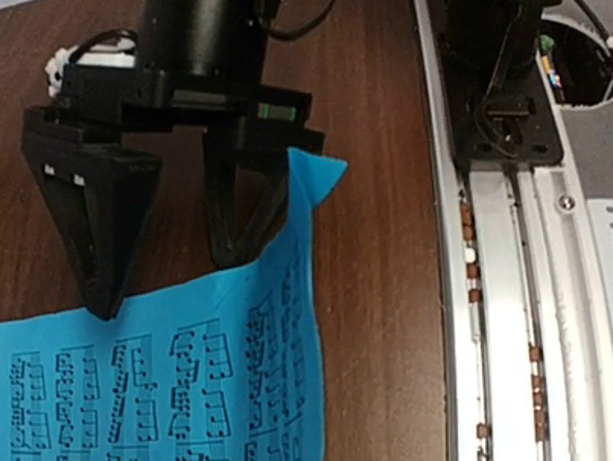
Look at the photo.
Can you tell how far point (323, 61) is from the camera?
[A] 17 centimetres
[B] 8 centimetres
[C] 35 centimetres
Answer:
[C]
Point (353, 215) is less than 10 centimetres from camera, true?
[A] Yes
[B] No
Answer:
[B]
what's the real distance point (391, 308) to point (560, 57)
[A] 37 centimetres
[B] 23 centimetres
Answer:
[B]
Which sits in front relative to the camera, point (560, 323) or point (441, 128)?
[A] point (560, 323)
[B] point (441, 128)
Answer:
[A]
what depth is point (391, 308) at
[A] 26 centimetres
[B] 16 centimetres
Answer:
[A]
Taking depth into account, what's the distance between point (441, 128) and point (353, 215)?
[A] 8 centimetres
[B] 5 centimetres
Answer:
[A]
